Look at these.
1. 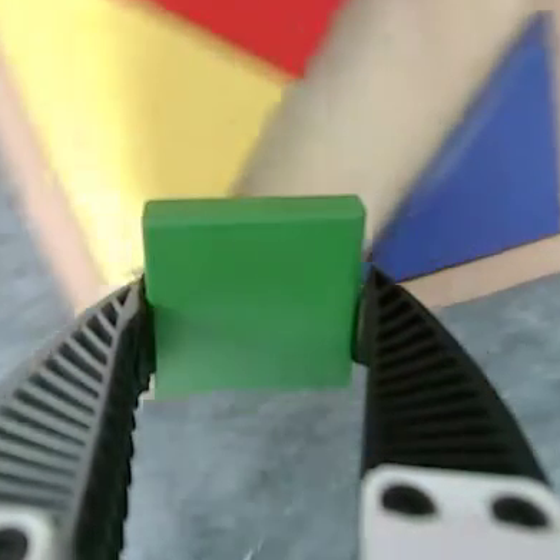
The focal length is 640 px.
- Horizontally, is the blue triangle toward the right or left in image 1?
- Right
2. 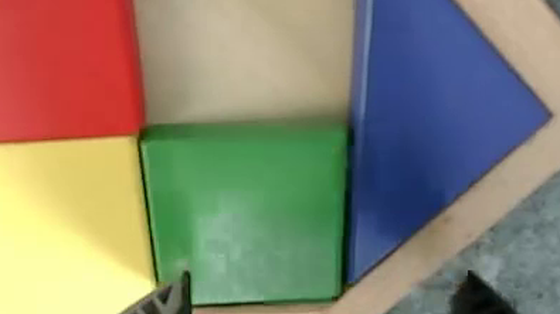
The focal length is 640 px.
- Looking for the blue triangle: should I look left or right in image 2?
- Right
